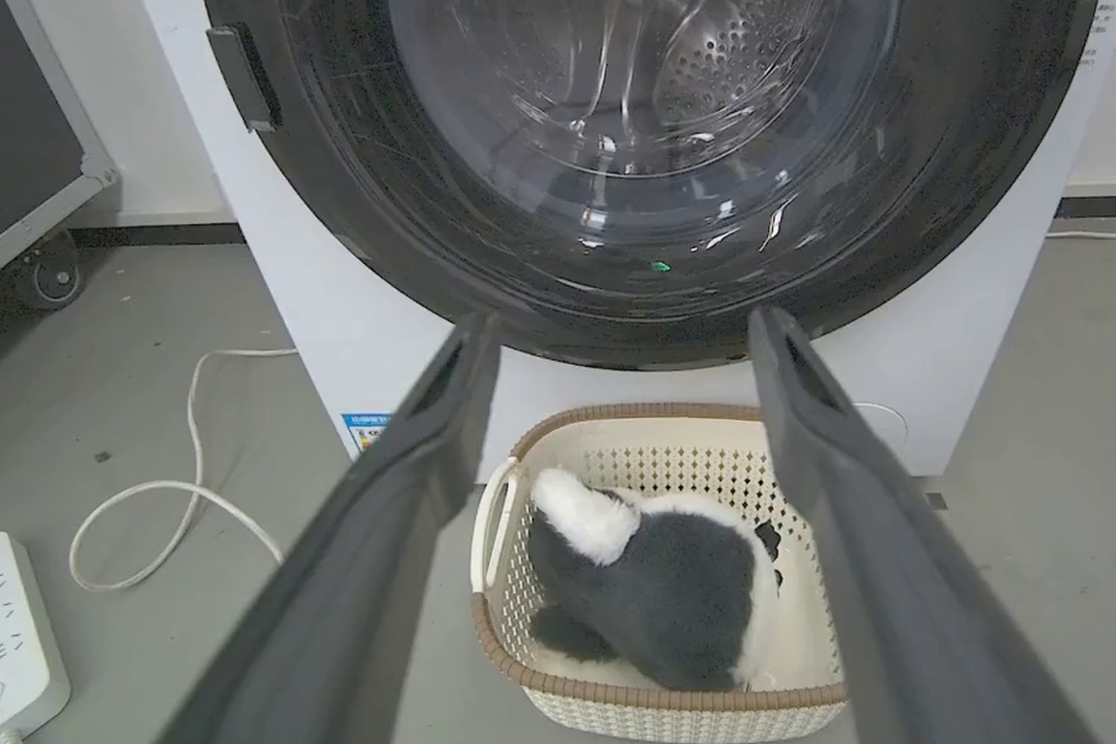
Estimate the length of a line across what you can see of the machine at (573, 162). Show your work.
Actual size ≈ 59.3 cm
Opposite edges: (213, 162), (1072, 162)
Apparent size = 1072 − 213 = 859 px
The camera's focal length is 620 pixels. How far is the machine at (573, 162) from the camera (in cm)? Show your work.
Depth = focal length × actual size / apparent size = 620 × 59.3 / 859 = 42.8 cm
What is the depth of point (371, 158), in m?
0.402
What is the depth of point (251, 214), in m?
0.453
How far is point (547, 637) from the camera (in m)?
0.525
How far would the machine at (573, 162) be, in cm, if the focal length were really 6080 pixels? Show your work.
Depth = focal length × actual size / apparent size = 6080 × 59.3 / 859 = 419.7 cm
